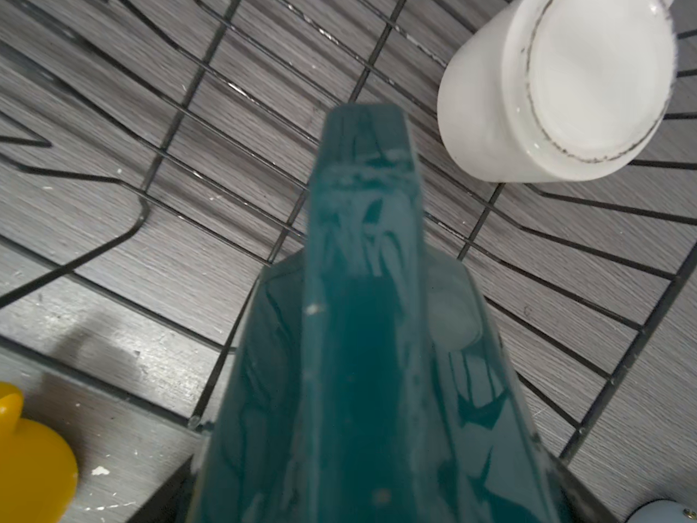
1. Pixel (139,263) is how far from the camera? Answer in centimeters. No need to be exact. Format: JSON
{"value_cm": 25}
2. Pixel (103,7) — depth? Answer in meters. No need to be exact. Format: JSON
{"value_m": 0.21}
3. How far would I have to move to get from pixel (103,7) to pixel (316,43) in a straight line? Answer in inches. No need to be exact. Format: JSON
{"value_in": 5}
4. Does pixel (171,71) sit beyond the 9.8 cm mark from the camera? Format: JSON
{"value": true}
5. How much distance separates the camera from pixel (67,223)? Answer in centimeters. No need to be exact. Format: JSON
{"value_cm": 24}
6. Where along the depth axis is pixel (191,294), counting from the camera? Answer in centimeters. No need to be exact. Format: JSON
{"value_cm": 25}
